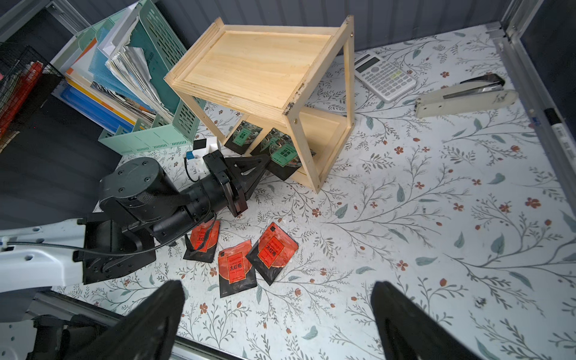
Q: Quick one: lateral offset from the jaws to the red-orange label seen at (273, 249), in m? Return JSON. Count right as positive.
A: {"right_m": -0.015}
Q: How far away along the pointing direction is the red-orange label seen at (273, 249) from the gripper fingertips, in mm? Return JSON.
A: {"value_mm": 240}
